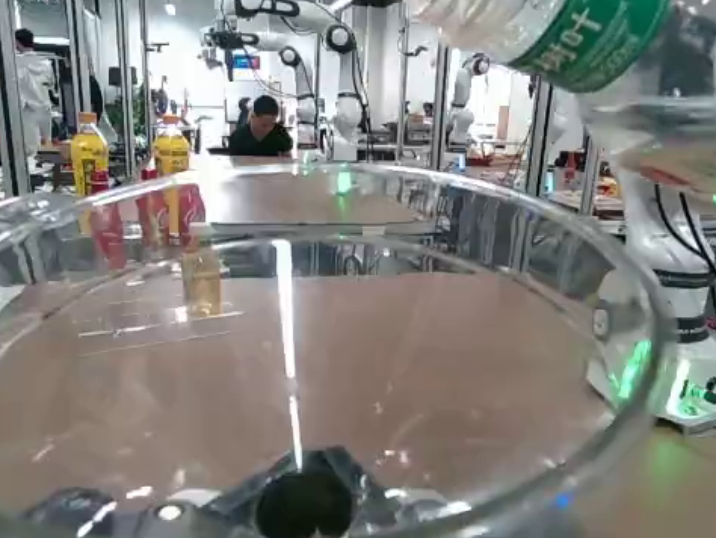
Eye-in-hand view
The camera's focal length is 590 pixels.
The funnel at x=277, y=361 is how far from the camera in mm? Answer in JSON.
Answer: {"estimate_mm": 159}
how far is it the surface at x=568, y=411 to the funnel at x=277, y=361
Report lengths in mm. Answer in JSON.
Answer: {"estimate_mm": 77}
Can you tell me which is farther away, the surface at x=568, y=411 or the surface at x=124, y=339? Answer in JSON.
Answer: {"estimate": "surface at x=124, y=339"}
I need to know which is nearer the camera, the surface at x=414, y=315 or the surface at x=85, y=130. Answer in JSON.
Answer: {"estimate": "surface at x=414, y=315"}
